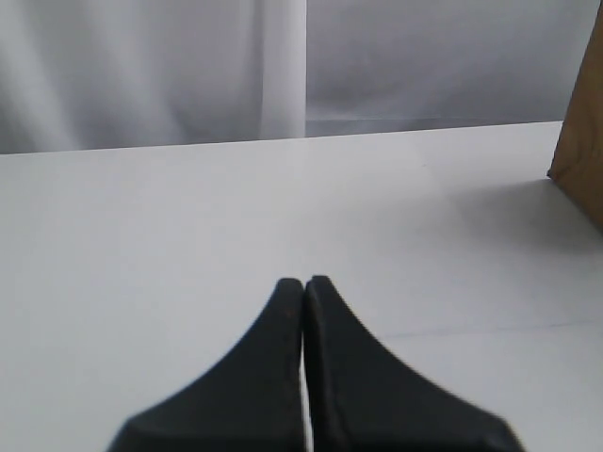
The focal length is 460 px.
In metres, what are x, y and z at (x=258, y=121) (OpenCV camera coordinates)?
(-0.062, -0.126, 0.694)

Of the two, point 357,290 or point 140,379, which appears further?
point 357,290

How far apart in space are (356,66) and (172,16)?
0.895 ft

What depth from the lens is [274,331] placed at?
0.289ft

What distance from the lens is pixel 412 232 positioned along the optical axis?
0.457 metres

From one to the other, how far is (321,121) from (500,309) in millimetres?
452

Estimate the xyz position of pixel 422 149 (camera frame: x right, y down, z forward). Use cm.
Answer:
(15.8, -7.2, 59.9)

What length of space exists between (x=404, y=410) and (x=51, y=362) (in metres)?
0.353

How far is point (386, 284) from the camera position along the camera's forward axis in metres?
0.396

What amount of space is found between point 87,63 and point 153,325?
42.2 cm

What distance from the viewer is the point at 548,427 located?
11.29 inches

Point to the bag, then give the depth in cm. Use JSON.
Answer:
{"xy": [579, 141], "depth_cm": 47.3}

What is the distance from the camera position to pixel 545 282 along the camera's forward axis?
391mm

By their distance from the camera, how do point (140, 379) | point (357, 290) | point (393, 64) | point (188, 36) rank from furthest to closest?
point (393, 64) > point (188, 36) > point (357, 290) > point (140, 379)

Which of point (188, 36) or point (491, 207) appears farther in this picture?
point (188, 36)

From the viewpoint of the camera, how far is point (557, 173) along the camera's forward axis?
0.513 metres

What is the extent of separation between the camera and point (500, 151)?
23.17 inches

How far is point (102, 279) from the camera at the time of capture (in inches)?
16.42
